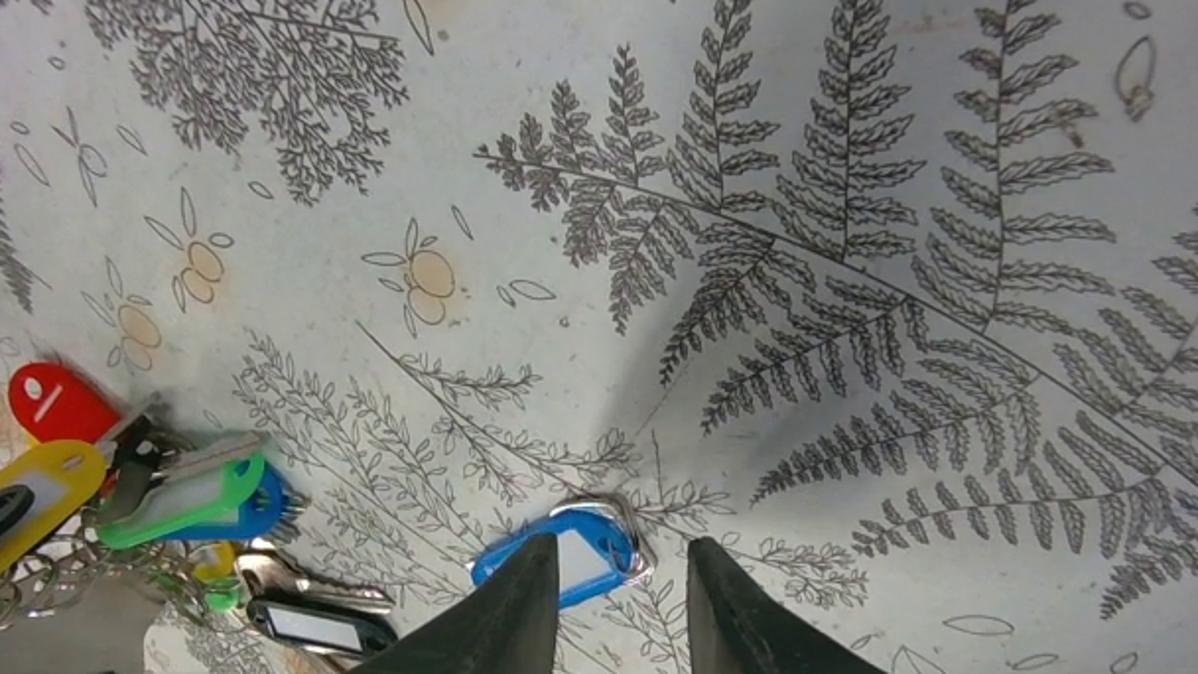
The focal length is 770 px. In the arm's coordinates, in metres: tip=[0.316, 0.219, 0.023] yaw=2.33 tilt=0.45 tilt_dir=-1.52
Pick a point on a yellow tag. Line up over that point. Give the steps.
Yellow tag: at (64, 471)
Where the gripper would land: (652, 495)
Gap right in the picture ≈ -0.143 m
Gap up in the picture ≈ -0.008 m (as if seen from straight overhead; perspective puts the point's pixel above the landing spot)
Picture right, in the arm's axes = (cos(yaw), sin(yaw)) = (cos(2.33), sin(2.33)) = (-0.688, 0.725)
Picture up, in the arm's axes = (-sin(yaw), cos(yaw)) = (-0.725, -0.688)
Move = gap right × picture right + gap up × picture up = -0.143 × (-0.688, 0.725) + (-0.008) × (-0.725, -0.688) = (0.104, -0.098) m
Target = tip + move = (0.316, 0.219) + (0.104, -0.098) = (0.420, 0.121) m
Distance to move = √(0.104² + (-0.098)²) = 0.143 m
Lined up already (within 0.02 m)? 0.143 ≥ 0.02, so no
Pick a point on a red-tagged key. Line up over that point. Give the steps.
Red-tagged key: at (56, 404)
Where the gripper would land: (652, 495)
Gap right in the picture ≈ -0.173 m
Gap up in the picture ≈ -0.007 m (as if seen from straight overhead; perspective puts the point's pixel above the landing spot)
Picture right, in the arm's axes = (cos(yaw), sin(yaw)) = (cos(2.33), sin(2.33)) = (-0.688, 0.725)
Picture up, in the arm's axes = (-sin(yaw), cos(yaw)) = (-0.725, -0.688)
Move = gap right × picture right + gap up × picture up = -0.173 × (-0.688, 0.725) + (-0.007) × (-0.725, -0.688) = (0.124, -0.121) m
Target = tip + move = (0.316, 0.219) + (0.124, -0.121) = (0.440, 0.098) m
Distance to move = √(0.124² + (-0.121)²) = 0.173 m
Lined up already (within 0.02 m)? 0.173 ≥ 0.02, so no
